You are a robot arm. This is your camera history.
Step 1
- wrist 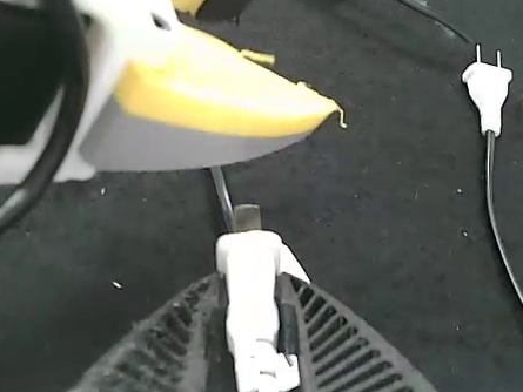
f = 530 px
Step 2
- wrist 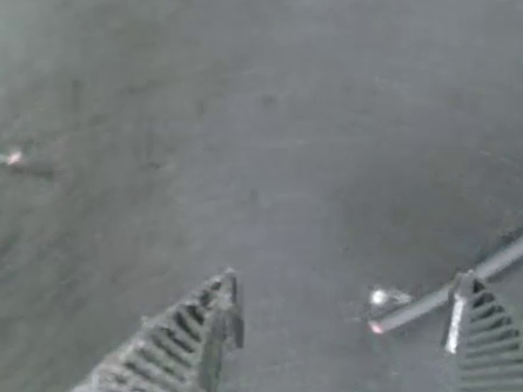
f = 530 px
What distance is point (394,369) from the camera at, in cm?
Approx. 15.8 cm.
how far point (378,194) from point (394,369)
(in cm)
Approx. 5.3 cm.
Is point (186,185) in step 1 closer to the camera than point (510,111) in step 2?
No.
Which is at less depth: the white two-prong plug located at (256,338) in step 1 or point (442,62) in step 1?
The white two-prong plug located at (256,338) in step 1.
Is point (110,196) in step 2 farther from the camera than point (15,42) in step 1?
Yes.
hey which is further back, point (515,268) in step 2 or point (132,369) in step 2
Point (515,268) in step 2.
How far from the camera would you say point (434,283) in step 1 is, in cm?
Approx. 22.8 cm.
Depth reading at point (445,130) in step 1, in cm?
Approx. 27.2 cm.
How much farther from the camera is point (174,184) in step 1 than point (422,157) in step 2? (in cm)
6.9 cm.
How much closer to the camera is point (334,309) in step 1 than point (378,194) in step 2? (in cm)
4.8 cm.
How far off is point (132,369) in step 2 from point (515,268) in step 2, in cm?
Approx. 11.5 cm.
